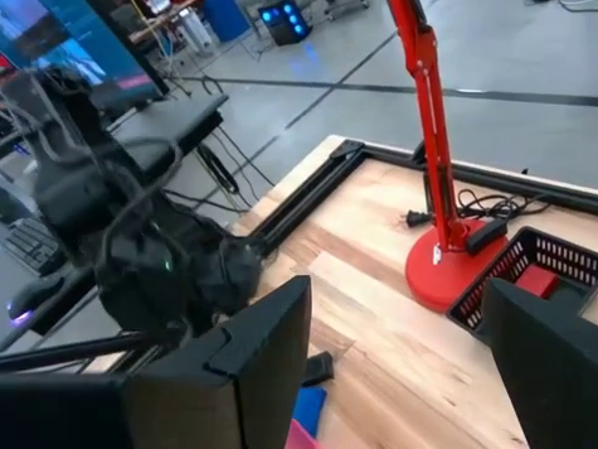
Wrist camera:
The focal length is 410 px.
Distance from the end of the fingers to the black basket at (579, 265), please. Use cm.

43.4 cm

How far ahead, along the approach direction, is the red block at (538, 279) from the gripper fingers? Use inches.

13.4 in

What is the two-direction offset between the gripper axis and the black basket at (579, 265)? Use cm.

24.1 cm to the right, then 15.3 cm down

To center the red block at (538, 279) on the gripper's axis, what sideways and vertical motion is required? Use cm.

20.2 cm to the right, then 17.8 cm down

